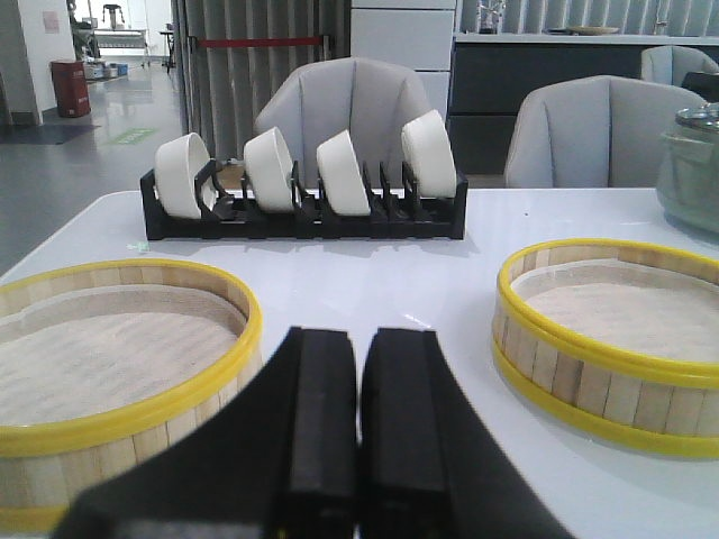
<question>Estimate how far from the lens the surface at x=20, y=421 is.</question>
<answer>around 0.348 meters</answer>
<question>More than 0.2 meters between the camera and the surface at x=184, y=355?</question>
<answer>yes</answer>
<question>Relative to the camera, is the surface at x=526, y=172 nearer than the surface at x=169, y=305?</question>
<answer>no</answer>
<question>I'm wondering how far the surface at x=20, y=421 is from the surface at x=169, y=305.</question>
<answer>around 0.154 meters</answer>
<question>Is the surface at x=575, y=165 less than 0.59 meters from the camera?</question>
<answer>no</answer>
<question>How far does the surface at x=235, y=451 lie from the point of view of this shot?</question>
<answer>around 0.074 meters</answer>
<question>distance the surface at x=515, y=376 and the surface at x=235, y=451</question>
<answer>around 0.379 meters</answer>
